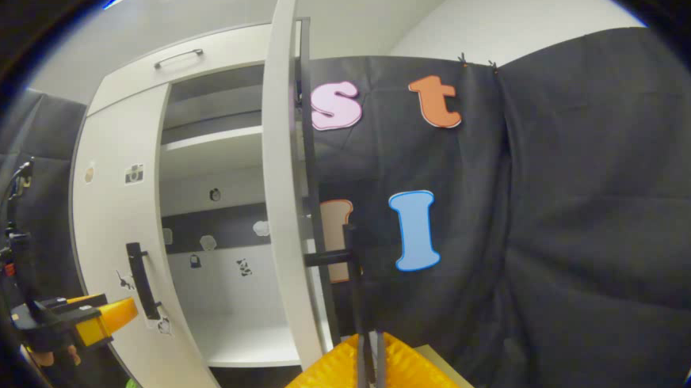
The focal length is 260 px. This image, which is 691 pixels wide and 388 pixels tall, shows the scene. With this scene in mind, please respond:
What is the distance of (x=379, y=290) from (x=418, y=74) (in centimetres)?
77.6

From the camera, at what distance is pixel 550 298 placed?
0.454 metres

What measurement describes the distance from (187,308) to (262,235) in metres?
0.338

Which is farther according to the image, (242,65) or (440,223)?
(440,223)

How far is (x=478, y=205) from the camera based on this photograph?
0.650 m

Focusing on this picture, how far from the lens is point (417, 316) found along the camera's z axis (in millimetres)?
641

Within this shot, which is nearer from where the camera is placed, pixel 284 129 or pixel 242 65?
pixel 284 129

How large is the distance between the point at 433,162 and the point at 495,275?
428 mm

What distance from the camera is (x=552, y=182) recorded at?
0.509 metres

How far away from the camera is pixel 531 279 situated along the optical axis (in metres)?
0.523

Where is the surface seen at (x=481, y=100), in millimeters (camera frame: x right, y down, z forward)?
(427, -365, 705)

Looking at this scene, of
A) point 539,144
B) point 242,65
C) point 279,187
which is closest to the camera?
point 279,187

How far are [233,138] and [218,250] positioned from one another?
35.6cm

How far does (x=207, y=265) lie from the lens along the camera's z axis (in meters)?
0.563

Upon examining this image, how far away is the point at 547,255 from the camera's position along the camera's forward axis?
1.618 ft

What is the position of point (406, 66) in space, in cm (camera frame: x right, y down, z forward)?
(18.8, -50.0, 75.1)

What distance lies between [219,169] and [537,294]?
2.930 feet

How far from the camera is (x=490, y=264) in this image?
0.637m

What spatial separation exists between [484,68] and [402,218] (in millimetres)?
688

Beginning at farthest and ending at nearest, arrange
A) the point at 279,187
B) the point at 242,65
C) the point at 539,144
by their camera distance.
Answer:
1. the point at 539,144
2. the point at 242,65
3. the point at 279,187

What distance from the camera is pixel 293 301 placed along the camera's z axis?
0.443 ft

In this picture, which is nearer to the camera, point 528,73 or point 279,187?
point 279,187

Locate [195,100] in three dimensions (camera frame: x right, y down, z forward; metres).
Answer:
(-0.318, -0.238, 0.444)
